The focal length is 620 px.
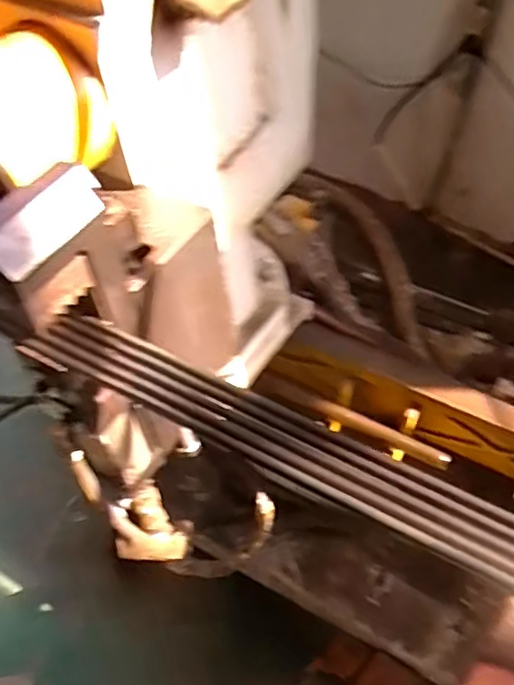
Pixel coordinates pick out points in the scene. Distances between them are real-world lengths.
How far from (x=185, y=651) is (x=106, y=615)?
0.713ft

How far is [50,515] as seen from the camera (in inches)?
64.29

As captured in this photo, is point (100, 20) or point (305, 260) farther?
point (305, 260)

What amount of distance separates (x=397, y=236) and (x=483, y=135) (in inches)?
13.52

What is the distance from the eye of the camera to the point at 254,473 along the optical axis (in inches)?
47.39

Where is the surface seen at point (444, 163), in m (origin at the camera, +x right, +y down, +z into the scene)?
(0.553, -0.497, 1.926)

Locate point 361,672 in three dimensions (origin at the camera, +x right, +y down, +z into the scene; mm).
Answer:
(225, 713, 1226)

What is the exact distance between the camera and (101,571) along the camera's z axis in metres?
1.49

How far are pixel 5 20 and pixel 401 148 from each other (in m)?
1.42

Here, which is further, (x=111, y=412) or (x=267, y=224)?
(x=267, y=224)

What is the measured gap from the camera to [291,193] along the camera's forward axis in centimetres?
153.0

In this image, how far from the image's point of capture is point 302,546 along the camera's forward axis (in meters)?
1.23

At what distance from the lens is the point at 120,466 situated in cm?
68.6

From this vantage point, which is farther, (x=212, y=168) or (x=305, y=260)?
(x=305, y=260)

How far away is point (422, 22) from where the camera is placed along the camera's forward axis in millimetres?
1594

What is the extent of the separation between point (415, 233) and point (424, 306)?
1.633ft

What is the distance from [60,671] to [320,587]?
0.65m

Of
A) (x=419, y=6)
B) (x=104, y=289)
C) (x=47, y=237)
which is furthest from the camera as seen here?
(x=419, y=6)

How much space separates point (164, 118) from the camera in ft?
2.27

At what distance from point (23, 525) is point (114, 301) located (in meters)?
1.27

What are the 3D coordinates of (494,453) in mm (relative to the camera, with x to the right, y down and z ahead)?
(419, 199, 1057)

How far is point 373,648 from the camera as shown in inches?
47.72

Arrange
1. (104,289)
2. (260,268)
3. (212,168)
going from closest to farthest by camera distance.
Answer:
(104,289) → (212,168) → (260,268)
